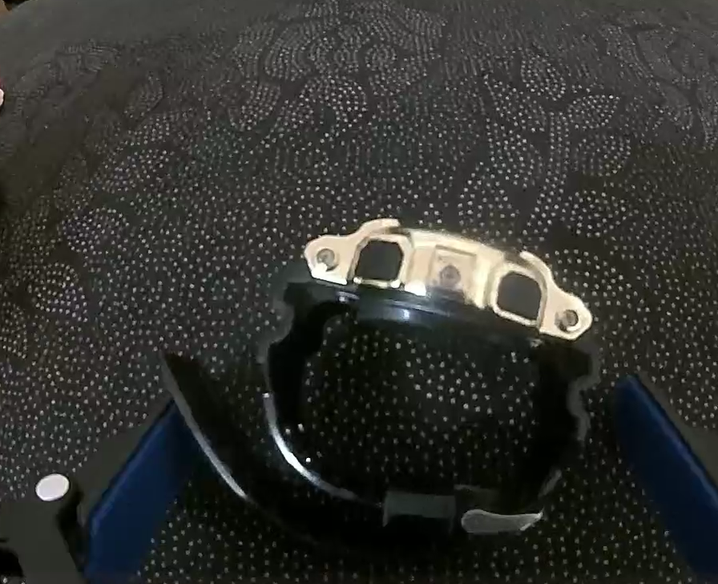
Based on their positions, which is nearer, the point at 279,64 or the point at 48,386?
the point at 48,386

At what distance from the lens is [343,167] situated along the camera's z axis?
0.15 meters

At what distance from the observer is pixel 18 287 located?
0.14 metres

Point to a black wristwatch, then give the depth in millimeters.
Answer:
(434, 401), 112 millimeters

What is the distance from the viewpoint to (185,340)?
0.12 m

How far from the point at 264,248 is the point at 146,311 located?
39 mm

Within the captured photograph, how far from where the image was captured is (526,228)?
13.0 centimetres

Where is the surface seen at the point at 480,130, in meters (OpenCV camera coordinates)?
(0.039, -0.052, 0.150)

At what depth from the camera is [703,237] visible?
122mm

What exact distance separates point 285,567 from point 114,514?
4.3 cm

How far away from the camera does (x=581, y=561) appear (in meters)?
0.09

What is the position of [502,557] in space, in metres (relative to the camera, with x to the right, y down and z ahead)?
(0.030, 0.059, 0.093)

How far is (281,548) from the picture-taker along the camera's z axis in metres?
0.10

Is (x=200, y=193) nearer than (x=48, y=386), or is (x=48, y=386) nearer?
(x=48, y=386)

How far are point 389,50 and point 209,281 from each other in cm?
11.4

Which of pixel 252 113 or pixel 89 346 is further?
pixel 252 113

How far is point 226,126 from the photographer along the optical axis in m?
0.16

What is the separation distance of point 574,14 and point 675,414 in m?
0.19

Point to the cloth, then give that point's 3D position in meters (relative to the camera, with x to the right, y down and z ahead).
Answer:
(490,104), at (0.045, -0.064, 0.155)
